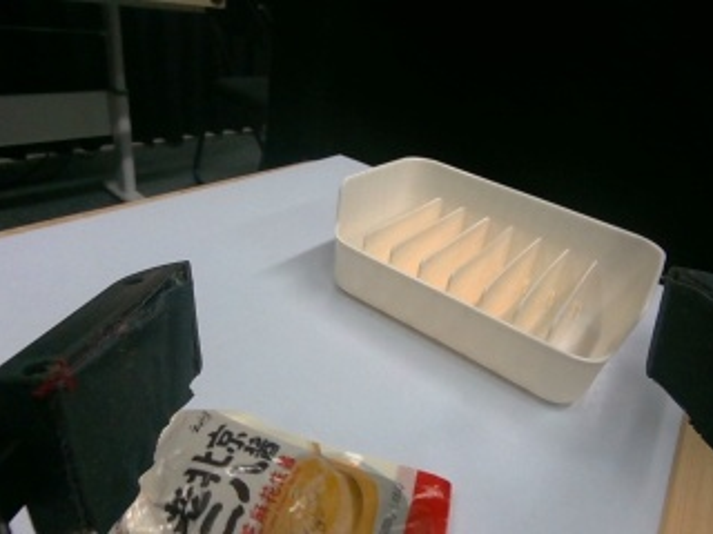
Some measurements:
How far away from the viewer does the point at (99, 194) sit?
Somewhere near 194.0 cm.
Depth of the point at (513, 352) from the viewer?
Somewhere near 32.2 cm.
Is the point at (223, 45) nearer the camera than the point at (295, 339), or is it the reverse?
I'd say the point at (295, 339).
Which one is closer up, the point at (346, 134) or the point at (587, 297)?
The nearer one is the point at (587, 297).
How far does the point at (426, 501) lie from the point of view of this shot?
It's 24.5 cm away.
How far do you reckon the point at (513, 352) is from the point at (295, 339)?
Looks like 15.3 cm.
